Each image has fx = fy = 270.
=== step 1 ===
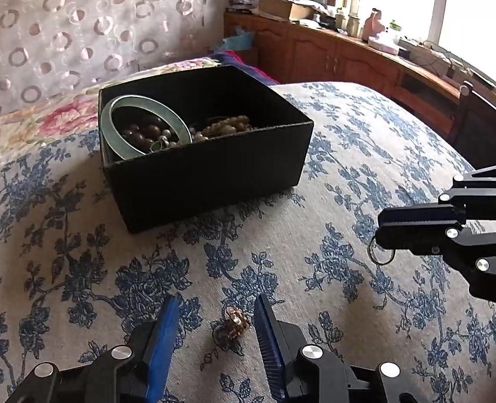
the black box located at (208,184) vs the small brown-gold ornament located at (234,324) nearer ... the small brown-gold ornament
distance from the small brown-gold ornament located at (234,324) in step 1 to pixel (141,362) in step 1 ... 5.8cm
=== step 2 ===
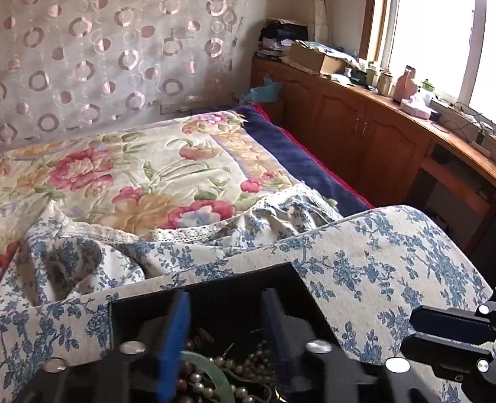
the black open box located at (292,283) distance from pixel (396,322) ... 13.0cm
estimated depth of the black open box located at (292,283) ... 17.3cm
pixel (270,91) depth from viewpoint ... 170.3cm
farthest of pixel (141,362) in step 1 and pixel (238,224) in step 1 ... pixel (238,224) in step 1
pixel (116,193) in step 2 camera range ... 73.6cm
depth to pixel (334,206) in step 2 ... 80.8cm
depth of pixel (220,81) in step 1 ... 23.2cm
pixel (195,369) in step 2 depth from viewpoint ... 14.3cm
